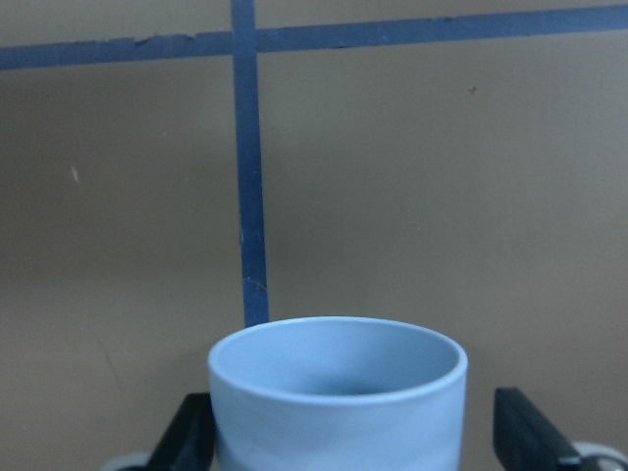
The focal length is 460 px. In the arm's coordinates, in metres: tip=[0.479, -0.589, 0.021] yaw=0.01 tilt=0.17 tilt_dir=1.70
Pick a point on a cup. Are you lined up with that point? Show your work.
Cup: at (376, 370)
Where the gripper would land: (349, 401)
Gap right in the image ~ 0.010 m
Gap up in the image ~ 0.008 m
Image right, in the arm's axes = (cos(yaw), sin(yaw)) = (cos(0.01), sin(0.01)) = (1.000, 0.010)
Image up, in the arm's axes = (-sin(yaw), cos(yaw)) = (-0.010, 1.000)
Move = gap right * image right + gap up * image up = 0.010 * (1.000, 0.010) + 0.008 * (-0.010, 1.000) = (0.010, 0.008) m
New position = tip + move = (0.479, -0.589) + (0.010, 0.008) = (0.489, -0.581) m
Distance to move = sqrt(0.010**2 + 0.008**2) = 0.013 m
Lined up (within 0.02 m)? 0.013 < 0.02, so yes
